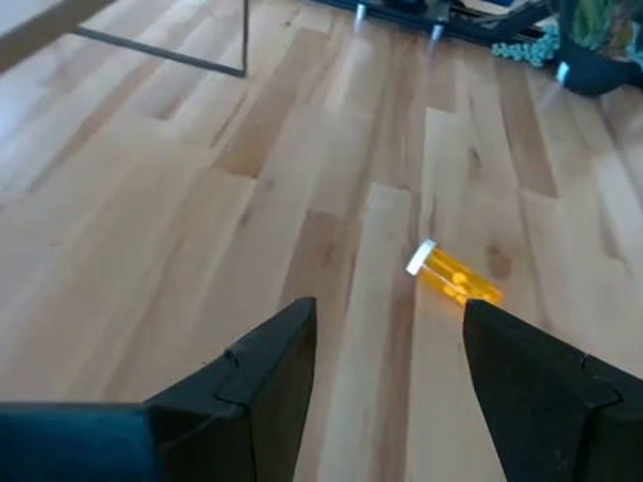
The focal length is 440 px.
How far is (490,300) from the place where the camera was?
0.939 ft

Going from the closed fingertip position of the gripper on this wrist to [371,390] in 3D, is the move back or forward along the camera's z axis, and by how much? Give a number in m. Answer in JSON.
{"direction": "forward", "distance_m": 0.141}

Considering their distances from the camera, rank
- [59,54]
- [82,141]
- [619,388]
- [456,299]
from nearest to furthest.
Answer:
[619,388], [456,299], [82,141], [59,54]

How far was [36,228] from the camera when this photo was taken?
293mm

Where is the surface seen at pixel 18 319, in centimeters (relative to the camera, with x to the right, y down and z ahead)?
(-16.7, 4.3, 25.2)

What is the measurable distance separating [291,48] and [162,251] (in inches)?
12.47

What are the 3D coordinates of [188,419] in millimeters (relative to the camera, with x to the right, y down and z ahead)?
(-13, 17, 43)

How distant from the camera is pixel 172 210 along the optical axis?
12.52 inches

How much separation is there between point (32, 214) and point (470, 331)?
0.995 ft

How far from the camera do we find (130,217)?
0.31 metres

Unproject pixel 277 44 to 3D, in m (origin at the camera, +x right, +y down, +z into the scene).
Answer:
(-0.049, -0.226, 0.505)

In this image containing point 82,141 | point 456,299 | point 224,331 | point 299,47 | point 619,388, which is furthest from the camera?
point 299,47

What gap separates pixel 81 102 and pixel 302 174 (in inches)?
7.83

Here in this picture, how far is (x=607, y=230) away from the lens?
369 millimetres

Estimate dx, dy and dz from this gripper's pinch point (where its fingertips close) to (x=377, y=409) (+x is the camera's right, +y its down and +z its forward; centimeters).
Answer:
(1.2, 7.5, 13.4)

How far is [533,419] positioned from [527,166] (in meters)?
0.40

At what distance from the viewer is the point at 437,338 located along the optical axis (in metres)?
0.28

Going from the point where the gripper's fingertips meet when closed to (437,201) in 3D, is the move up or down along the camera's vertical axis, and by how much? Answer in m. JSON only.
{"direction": "up", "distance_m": 0.054}

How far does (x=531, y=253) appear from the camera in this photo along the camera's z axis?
0.34m

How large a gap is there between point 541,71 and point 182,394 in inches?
25.63

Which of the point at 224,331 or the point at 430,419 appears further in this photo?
the point at 224,331

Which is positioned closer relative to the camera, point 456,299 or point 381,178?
point 456,299

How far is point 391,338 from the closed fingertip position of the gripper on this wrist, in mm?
172

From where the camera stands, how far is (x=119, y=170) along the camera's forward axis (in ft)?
1.11

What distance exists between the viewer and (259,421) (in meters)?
0.06

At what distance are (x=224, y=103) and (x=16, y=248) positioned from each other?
0.21 metres

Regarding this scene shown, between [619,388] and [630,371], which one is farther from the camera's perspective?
[630,371]
